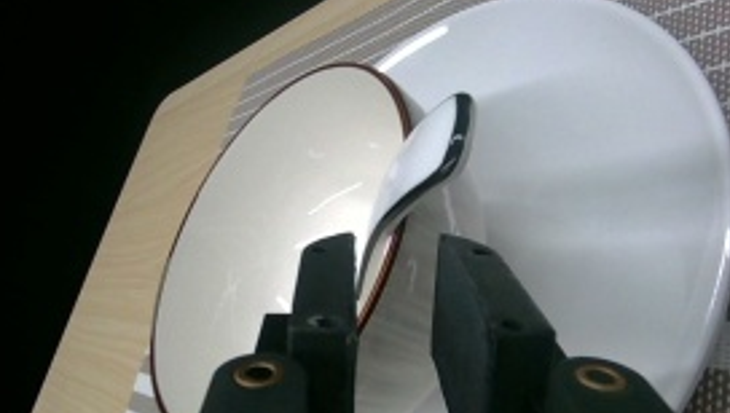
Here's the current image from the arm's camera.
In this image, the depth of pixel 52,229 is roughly 99.7 cm.
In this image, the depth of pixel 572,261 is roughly 16.6 cm.
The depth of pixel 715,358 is 13.4 cm.
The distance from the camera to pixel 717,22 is 17.1 cm.
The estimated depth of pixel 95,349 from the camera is 41.7 cm.
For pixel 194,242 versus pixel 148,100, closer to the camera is pixel 194,242.
